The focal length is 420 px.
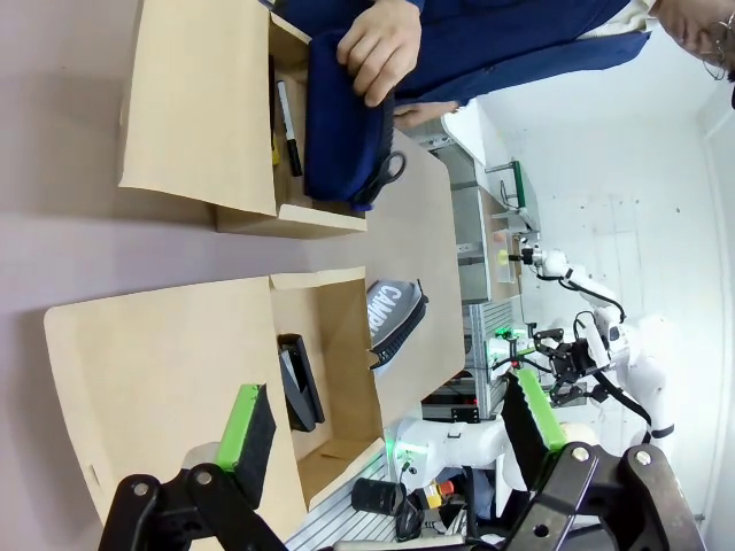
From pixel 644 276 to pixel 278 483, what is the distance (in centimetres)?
338.5

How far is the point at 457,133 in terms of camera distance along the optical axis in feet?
4.673

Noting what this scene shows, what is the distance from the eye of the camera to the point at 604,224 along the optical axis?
3.001m

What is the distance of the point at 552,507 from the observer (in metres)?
0.076

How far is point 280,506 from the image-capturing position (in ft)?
1.121

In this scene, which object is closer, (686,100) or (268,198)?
(268,198)

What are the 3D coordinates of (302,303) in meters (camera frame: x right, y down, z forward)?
(-0.086, 0.029, 0.546)

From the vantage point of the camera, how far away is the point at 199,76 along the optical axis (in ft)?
0.918

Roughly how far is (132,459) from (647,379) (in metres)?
0.839

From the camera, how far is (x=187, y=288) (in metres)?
0.294

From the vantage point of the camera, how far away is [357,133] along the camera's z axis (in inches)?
18.56

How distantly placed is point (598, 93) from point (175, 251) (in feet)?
10.509

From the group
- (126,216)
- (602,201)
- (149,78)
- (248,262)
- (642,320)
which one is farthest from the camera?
(602,201)

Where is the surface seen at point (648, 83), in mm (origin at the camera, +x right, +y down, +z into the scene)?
(2017, -1426, 2268)

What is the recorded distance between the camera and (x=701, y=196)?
2541mm

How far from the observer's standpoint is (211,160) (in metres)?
0.297

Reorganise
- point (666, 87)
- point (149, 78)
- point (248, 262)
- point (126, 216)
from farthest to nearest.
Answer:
point (666, 87) → point (248, 262) → point (126, 216) → point (149, 78)

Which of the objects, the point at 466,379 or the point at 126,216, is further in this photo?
the point at 466,379

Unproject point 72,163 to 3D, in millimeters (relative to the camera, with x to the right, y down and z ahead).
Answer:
(-247, -99, 278)

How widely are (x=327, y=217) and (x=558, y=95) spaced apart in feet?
9.911

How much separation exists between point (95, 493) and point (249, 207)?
0.257 metres

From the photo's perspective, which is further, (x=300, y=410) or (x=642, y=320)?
(x=642, y=320)

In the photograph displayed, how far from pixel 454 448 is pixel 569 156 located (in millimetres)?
3018
